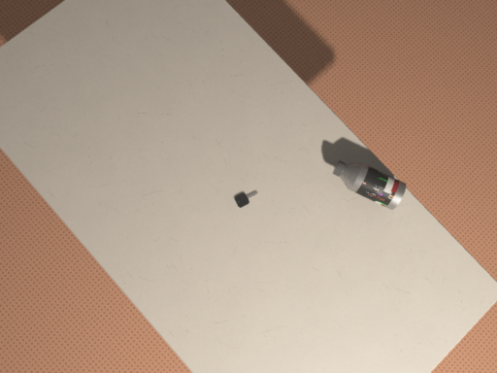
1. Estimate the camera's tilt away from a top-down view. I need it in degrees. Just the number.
11
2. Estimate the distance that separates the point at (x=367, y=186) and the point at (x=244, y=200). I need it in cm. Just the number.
24.1
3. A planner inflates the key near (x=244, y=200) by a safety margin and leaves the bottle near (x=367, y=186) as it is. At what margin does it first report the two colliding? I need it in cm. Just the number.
15.3
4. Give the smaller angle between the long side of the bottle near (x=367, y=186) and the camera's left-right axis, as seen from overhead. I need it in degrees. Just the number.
25
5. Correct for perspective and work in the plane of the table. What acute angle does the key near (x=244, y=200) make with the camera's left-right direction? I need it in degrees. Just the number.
27
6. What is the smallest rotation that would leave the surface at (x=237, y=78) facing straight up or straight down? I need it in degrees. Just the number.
0
